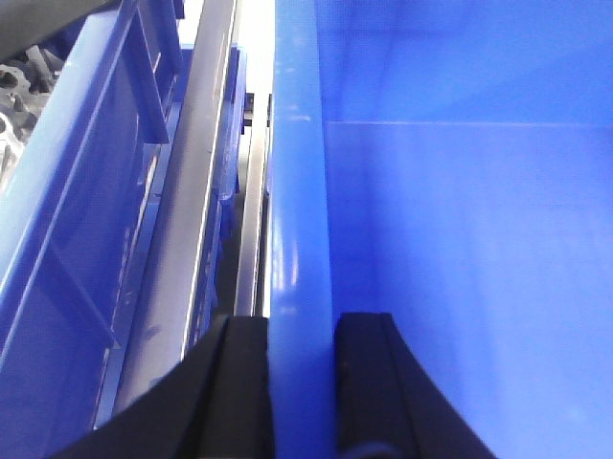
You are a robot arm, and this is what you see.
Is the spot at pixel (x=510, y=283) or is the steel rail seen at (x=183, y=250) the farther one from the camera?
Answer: the steel rail seen at (x=183, y=250)
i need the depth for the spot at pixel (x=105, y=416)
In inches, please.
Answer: approx. 11.1 in
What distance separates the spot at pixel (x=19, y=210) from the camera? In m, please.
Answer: approx. 0.162 m
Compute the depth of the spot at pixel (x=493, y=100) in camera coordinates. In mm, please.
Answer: approx. 327 mm
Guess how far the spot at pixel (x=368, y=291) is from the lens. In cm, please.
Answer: approx. 28.3 cm
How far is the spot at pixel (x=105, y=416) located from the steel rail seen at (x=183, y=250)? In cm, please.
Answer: approx. 11.2 cm
